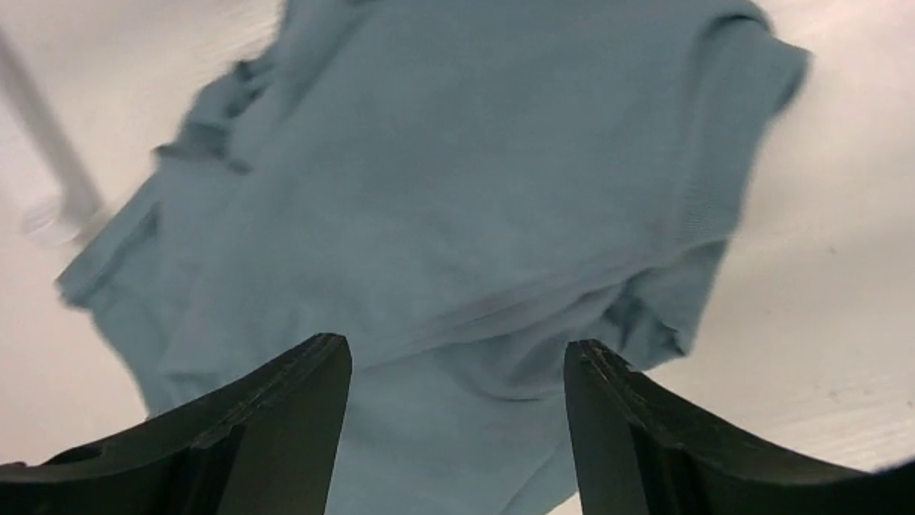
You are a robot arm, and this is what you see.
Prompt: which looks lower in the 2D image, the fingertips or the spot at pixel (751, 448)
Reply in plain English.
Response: The spot at pixel (751, 448) is lower in the 2D image.

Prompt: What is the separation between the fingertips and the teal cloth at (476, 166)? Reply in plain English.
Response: I estimate 8cm.

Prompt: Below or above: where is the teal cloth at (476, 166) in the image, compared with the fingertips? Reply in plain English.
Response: In the image, the teal cloth at (476, 166) is above the fingertips.

